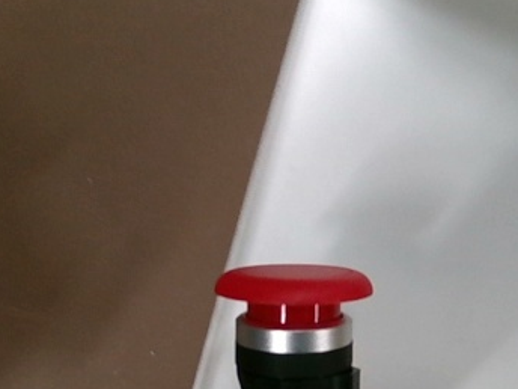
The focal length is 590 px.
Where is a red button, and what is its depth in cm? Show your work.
Pixel: (289, 296)
Edge pixels: (228, 297), (363, 297)
Span in pixels = 363 - 228 = 135 px
True span: about 3.4 cm
Distance from the camera = focal length * true span / span in pixels = 590 * 3.4 / 135 = 14.9 cm
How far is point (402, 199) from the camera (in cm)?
29.3
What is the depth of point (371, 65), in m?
0.290
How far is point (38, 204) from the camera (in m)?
0.335
